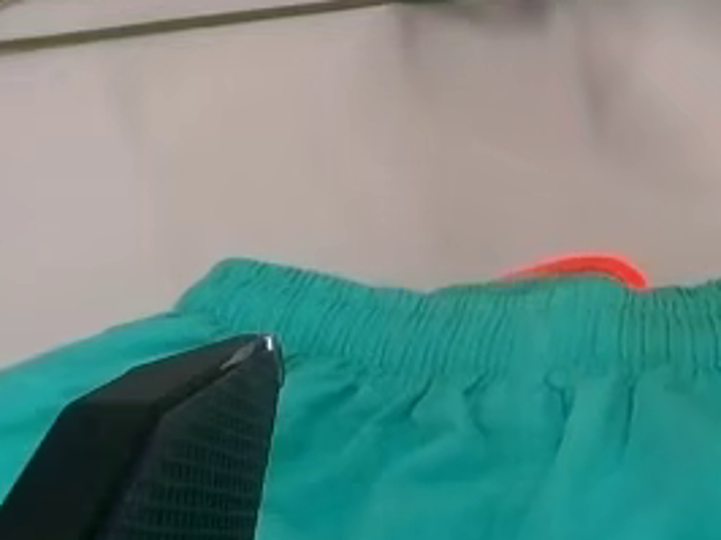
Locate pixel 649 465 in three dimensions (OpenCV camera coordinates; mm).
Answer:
(62, 43, 225)

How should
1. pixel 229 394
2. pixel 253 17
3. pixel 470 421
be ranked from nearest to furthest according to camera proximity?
pixel 229 394 → pixel 470 421 → pixel 253 17

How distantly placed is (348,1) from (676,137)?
0.548ft

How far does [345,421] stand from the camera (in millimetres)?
266

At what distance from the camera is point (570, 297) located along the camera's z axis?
26.5cm

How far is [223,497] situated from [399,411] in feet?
0.566

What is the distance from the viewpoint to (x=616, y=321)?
257 mm

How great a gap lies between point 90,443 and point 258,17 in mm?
392

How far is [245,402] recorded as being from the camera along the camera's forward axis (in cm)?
10.0

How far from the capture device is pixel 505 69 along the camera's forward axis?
1.275 feet

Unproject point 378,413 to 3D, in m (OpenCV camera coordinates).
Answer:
(0.005, 0.035, 0.264)

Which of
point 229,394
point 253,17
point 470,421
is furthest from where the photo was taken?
point 253,17

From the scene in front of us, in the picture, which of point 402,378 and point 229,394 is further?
point 402,378

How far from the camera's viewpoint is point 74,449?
0.079 m

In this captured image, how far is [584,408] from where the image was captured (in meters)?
0.241

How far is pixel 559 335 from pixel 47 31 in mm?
312

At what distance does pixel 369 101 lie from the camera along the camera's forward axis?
39.2 cm

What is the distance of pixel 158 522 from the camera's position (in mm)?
78

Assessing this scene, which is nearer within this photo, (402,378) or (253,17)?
(402,378)

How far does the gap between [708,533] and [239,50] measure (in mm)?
294

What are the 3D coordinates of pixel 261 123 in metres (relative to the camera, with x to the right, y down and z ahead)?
(-0.034, -0.053, 0.398)

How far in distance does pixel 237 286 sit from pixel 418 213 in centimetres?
7.1
